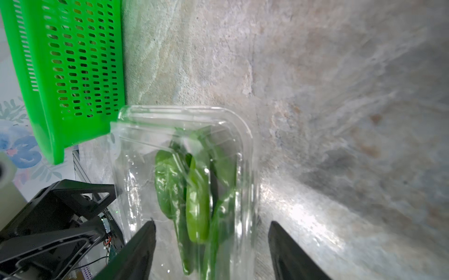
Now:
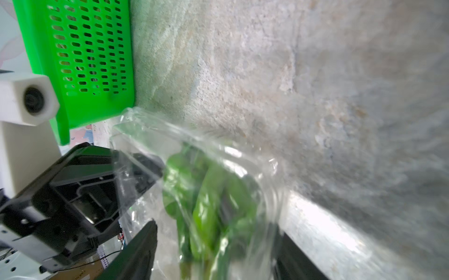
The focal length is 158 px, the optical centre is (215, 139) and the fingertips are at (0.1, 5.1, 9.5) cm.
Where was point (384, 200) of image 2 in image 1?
[316, 174]
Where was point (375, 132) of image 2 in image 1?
[307, 124]
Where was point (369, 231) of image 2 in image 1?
[309, 200]
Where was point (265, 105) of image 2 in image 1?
[233, 106]
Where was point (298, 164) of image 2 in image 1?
[259, 152]
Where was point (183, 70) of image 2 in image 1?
[166, 78]
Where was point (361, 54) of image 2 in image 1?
[294, 67]
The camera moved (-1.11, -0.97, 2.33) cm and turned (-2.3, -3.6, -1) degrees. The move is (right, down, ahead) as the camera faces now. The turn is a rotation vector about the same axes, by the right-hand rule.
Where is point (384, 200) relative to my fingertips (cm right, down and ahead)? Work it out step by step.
In image 1: (316, 174)
Lens distortion: small
Corrected for the turn = (316, 174) rotated by (2.3, 3.6, 1) degrees = (329, 171)
Parallax in x = 329 - 384 = -55 px
Pixels from centre = 329 - 215 = 114 px
Depth = (focal length * move right - pixels from centre * move ahead) / parallax = (158 * (-1.11) - 114 * 2.33) / (-55) = (-175.38 - 265.62) / (-55) = -441 / (-55) = 8.0 cm
Right of the camera ~ 8.7 cm
Down from the camera ~ 2.9 cm
From the fingertips = (right, down, depth) - fingertips = (8.7, 2.9, 8.0) - (0.1, 5.1, 9.5) = (8.6, -2.2, -1.5) cm
If I closed now, would that point be between the fingertips? no
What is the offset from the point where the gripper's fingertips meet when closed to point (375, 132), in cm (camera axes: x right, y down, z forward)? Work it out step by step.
In image 1: (307, 124)
Lens distortion: small
Corrected for the turn = (307, 124) rotated by (2.3, 3.6, 1) degrees = (322, 119)
Parallax in x = 322 - 375 = -53 px
Pixels from centre = 322 - 215 = 107 px
Depth = (focal length * move right - pixels from centre * move ahead) / parallax = (158 * (-1.11) - 107 * 2.33) / (-53) = (-175.38 - 249.31) / (-53) = -424.69 / (-53) = 8.0 cm
Right of the camera = (x - centre x) * depth / focal length = (375 - 215) * 8.0 / 158 = 8.1 cm
Down from the camera = (y - centre y) * depth / focal length = (132 - 139) * 8.0 / 158 = -0.4 cm
From the fingertips = (right, down, depth) - fingertips = (8.1, -0.4, 8.0) - (0.1, 5.1, 9.5) = (8.0, -5.5, -1.5) cm
If I closed now, would that point be between the fingertips? no
